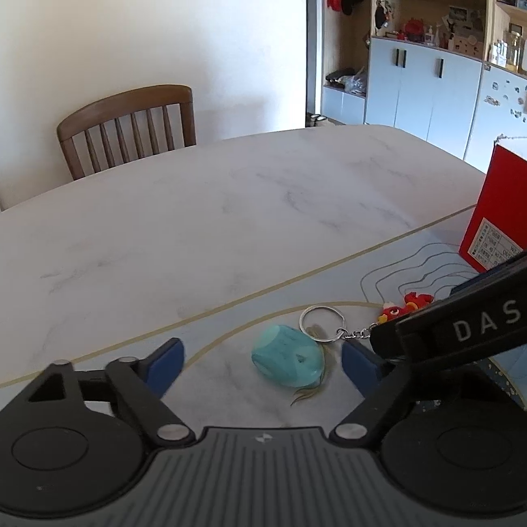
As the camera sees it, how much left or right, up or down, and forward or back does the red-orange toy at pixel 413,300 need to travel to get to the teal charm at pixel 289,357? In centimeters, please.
left by 8.7, down by 2.3, back by 3.7
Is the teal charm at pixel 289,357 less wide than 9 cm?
Yes.
